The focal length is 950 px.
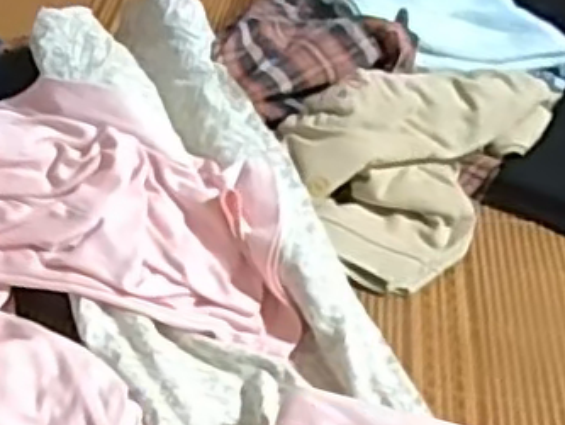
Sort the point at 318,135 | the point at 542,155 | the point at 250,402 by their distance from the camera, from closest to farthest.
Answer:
the point at 250,402
the point at 318,135
the point at 542,155

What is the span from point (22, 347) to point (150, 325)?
0.309 feet

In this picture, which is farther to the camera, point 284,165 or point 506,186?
point 506,186

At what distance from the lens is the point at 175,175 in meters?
0.706

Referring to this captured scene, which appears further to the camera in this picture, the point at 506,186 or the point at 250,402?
the point at 506,186

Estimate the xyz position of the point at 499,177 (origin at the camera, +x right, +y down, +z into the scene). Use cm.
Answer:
(17.7, -2.7, 84.2)

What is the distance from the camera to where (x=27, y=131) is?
0.705 meters

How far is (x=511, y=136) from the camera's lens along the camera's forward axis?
2.809 ft

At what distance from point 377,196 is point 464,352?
0.501ft

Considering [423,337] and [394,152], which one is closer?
[423,337]

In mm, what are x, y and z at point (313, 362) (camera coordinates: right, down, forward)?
(20, 102, 653)

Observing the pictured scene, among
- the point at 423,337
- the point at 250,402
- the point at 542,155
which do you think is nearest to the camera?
the point at 250,402

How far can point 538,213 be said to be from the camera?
81.7cm

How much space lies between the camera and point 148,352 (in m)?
0.622

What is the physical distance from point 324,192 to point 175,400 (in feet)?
0.734

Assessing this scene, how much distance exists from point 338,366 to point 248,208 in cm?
14.0

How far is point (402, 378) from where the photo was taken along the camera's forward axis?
641mm

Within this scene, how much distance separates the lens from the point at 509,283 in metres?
0.749

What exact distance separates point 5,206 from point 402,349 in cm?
30.1

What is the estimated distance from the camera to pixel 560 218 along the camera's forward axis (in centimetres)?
81.3

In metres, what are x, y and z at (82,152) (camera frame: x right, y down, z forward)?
(-0.149, -0.046, 0.705)

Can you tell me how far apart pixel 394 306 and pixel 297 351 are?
3.56 inches

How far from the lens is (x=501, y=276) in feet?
2.477
